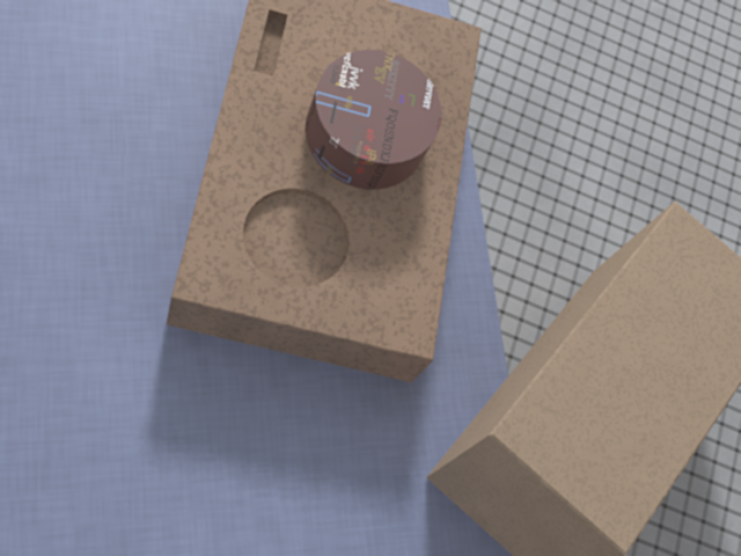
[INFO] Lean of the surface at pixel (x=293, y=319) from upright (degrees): 89
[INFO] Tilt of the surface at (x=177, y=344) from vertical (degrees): 90
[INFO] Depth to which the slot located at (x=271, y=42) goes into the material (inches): 0.2
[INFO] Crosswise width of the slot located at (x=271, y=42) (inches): 0.3
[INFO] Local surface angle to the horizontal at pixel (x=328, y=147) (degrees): 90
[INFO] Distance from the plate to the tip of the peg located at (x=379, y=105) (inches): 0.9
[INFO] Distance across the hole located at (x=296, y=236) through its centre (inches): 1.6
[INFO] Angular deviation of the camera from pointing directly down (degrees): 26
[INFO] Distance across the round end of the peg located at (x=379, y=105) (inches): 1.9
